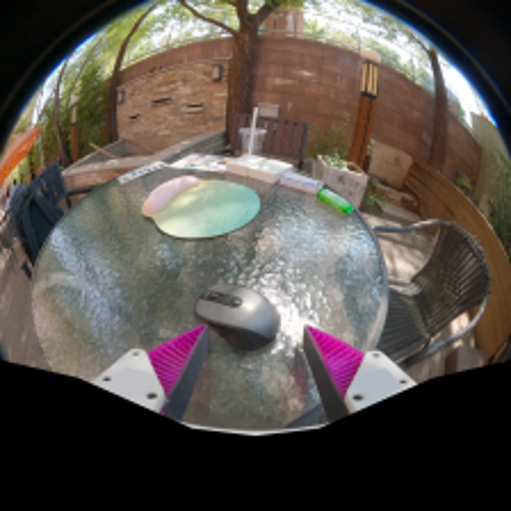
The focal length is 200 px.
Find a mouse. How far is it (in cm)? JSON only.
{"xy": [249, 322], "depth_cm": 19.2}
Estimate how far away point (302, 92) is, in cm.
231.7
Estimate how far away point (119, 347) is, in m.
0.17
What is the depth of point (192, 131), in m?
2.87
